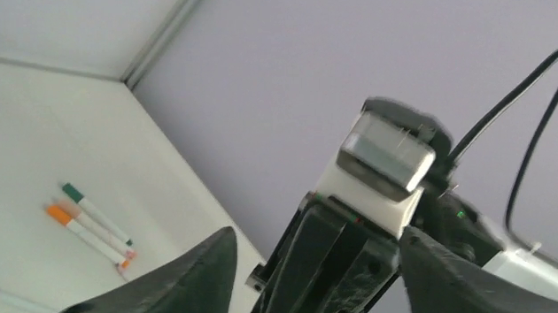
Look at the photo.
[request] If the gripper were to line up with the black-ended pen at (20, 302), would it shift left or right? Reply in plain English.
[reply] The black-ended pen at (20, 302) is positioned to the gripper's left.
[request] How far ahead, along the approach direction, is the black-ended pen at (20, 302) from the gripper fingers? Roughly is fine. Reply in plain English.
[reply] The fingertips would draw even with the black-ended pen at (20, 302) after a forward move of 3 inches.
